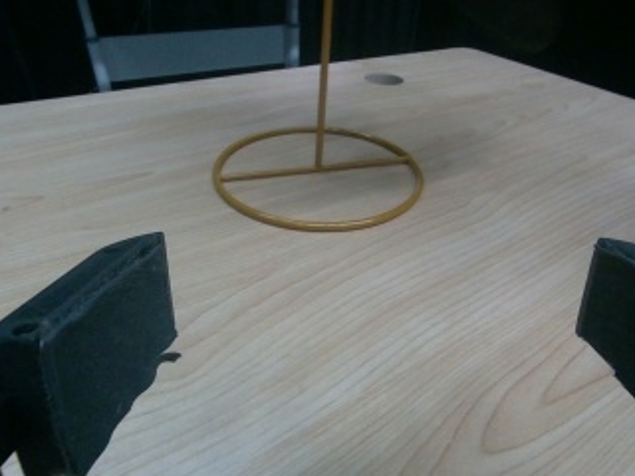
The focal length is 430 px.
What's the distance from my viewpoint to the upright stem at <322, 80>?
around 11.5 inches

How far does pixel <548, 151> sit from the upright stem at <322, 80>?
around 9.1 inches

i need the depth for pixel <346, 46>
around 95.6 inches

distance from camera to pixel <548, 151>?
around 15.2 inches

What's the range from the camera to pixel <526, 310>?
around 8.8 inches

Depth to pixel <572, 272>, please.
around 9.9 inches

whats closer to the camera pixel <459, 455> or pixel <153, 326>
pixel <153, 326>

